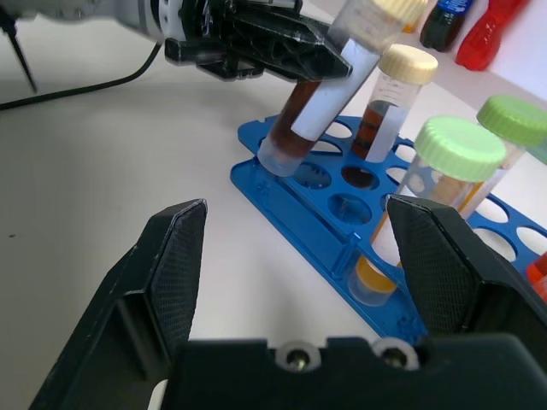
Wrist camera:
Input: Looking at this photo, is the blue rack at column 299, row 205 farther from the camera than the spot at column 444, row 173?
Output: yes
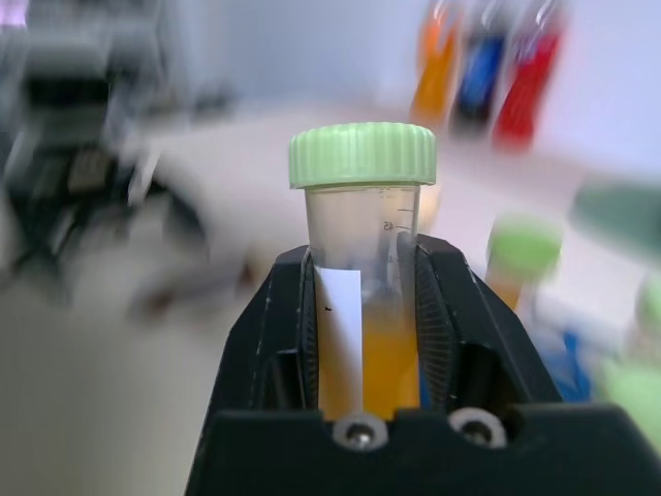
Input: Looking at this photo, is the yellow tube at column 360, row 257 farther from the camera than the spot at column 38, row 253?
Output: no
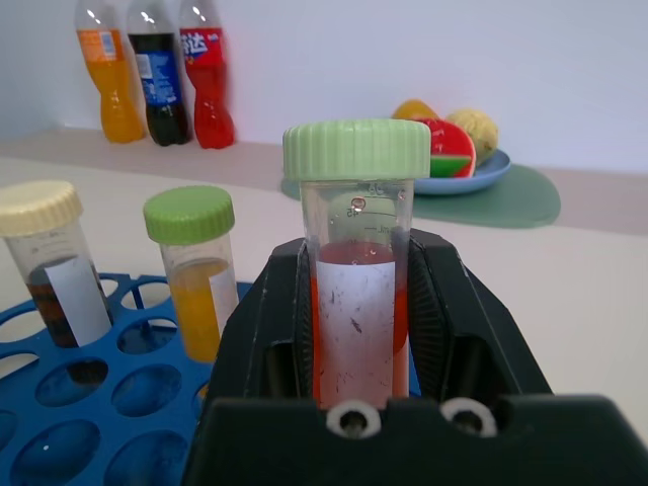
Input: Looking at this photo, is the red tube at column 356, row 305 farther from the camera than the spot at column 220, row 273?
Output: no
